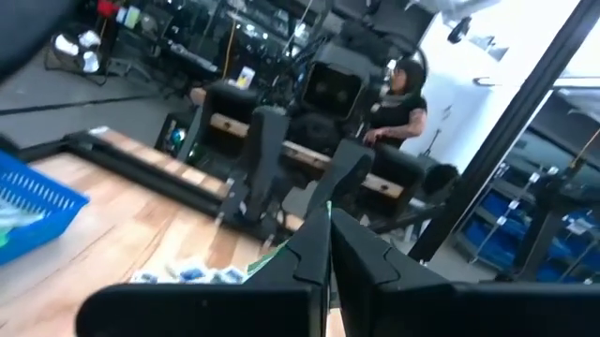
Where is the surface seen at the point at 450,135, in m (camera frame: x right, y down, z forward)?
(1.910, -0.466, 3.889)

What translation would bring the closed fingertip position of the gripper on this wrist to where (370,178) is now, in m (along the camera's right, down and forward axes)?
(0.048, -0.013, 0.146)

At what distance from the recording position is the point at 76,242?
0.387m

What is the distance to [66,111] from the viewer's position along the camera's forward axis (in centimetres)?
259.1

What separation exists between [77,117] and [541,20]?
4.512 meters

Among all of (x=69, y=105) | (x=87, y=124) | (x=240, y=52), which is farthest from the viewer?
(x=240, y=52)

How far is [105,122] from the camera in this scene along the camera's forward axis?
2.783 metres

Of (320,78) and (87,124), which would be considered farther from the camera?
(87,124)

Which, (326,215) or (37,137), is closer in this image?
(326,215)

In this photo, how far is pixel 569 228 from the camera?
3.678 meters

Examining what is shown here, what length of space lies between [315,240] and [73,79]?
428.3 centimetres

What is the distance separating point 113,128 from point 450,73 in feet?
12.645

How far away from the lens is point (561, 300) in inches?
1.38

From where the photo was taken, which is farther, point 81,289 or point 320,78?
point 81,289

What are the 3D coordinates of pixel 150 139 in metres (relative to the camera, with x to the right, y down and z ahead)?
(-1.469, -0.306, 2.932)

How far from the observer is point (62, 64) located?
10.781 ft

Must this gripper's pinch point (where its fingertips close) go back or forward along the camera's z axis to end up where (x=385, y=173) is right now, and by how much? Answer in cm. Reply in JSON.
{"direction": "forward", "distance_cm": 14.1}

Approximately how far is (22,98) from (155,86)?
1.981 m

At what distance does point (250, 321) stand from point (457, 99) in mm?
4366

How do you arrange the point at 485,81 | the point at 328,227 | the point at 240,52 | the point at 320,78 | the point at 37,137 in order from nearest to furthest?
the point at 328,227 → the point at 320,78 → the point at 37,137 → the point at 485,81 → the point at 240,52

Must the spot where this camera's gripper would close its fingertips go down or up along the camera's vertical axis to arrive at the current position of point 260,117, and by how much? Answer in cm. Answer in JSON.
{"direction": "up", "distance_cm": 6.0}

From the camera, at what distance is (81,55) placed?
328.7 centimetres

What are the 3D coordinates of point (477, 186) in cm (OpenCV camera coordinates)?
(34.1, 3.0, 58.6)

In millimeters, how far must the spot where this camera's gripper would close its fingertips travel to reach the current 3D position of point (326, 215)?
12

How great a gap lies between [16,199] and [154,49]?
416.8cm

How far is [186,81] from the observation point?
167.65 inches

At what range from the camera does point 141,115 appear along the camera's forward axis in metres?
3.375
